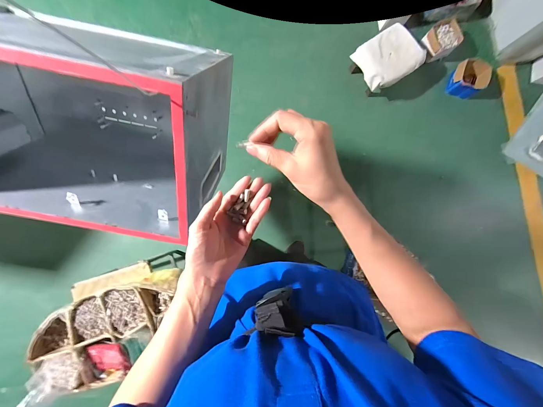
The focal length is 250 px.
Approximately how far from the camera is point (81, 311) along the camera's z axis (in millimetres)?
805

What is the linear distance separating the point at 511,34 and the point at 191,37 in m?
1.675

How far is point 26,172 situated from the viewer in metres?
0.615

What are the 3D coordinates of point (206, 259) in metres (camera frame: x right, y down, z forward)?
(-0.080, 0.069, 0.299)

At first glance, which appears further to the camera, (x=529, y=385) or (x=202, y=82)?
(x=202, y=82)

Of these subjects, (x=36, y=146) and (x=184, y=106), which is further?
(x=36, y=146)

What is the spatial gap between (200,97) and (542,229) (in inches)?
72.63

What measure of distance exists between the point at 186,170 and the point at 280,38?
4.451 feet

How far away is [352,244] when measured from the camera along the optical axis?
301 millimetres

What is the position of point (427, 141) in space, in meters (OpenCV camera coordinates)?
(0.967, -0.385, 1.523)

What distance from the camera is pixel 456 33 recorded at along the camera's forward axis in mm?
1267

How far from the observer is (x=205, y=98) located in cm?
40.9

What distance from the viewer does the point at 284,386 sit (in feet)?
0.625

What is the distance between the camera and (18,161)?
1.979 feet

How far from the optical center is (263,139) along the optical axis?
268 millimetres

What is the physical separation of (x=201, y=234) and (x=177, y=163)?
135mm

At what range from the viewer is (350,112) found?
4.583 ft

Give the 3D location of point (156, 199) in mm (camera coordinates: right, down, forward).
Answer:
(-282, -11, 602)

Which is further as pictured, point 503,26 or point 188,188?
point 503,26

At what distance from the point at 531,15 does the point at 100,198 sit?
197.0cm

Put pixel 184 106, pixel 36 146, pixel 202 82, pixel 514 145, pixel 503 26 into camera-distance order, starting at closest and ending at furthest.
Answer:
pixel 184 106, pixel 202 82, pixel 36 146, pixel 514 145, pixel 503 26

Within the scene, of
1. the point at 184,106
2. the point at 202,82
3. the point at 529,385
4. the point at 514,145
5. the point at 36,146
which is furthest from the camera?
the point at 514,145

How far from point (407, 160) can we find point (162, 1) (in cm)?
173.9
